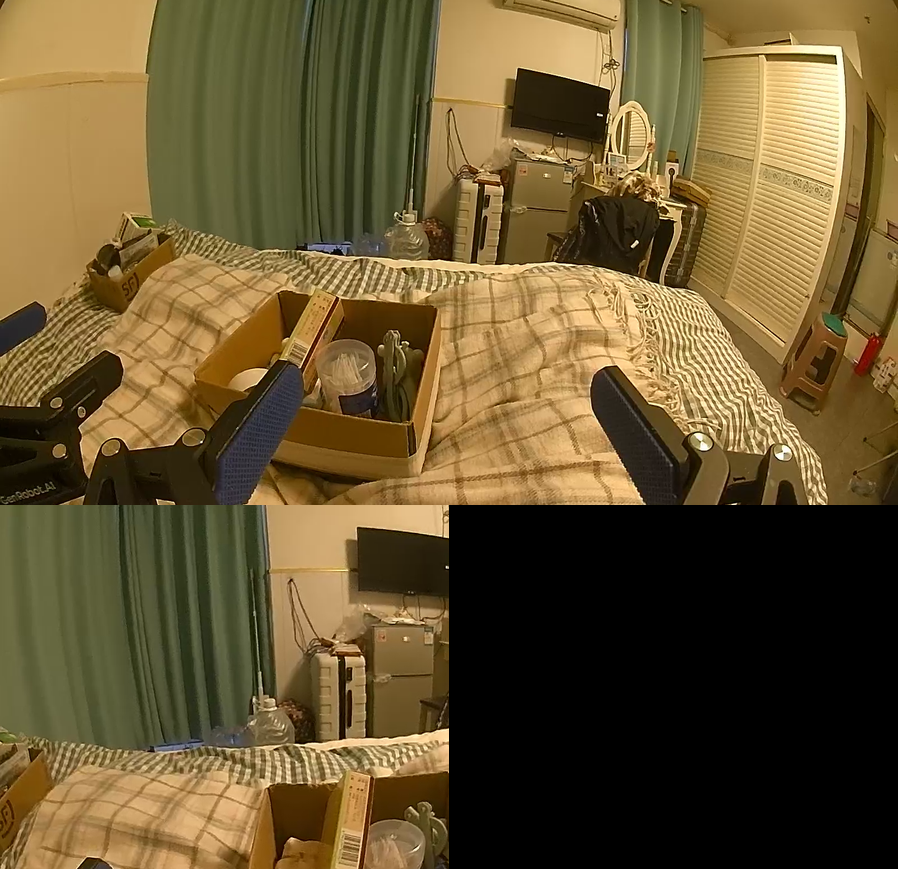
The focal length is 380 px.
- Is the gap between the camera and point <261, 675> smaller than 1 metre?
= No.
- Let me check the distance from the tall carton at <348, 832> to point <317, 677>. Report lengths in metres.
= 1.87
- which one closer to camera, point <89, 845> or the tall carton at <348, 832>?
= tall carton at <348, 832>
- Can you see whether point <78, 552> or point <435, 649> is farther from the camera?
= point <435, 649>
